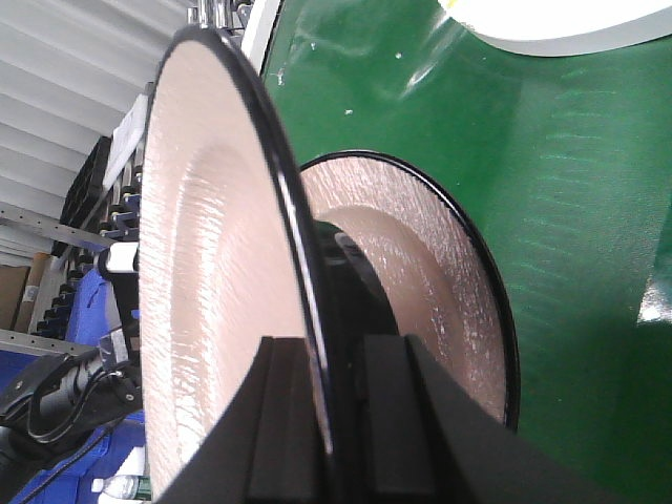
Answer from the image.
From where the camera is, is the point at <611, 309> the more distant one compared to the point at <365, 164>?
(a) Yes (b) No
(a)
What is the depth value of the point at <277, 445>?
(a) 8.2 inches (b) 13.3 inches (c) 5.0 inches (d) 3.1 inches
(d)
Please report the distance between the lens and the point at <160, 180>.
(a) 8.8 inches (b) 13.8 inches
(a)
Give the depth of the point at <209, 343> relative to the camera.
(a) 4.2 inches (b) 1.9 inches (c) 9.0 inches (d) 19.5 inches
(c)
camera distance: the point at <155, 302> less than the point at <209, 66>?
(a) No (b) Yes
(a)
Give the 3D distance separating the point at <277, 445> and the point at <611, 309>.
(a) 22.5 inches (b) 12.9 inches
(b)
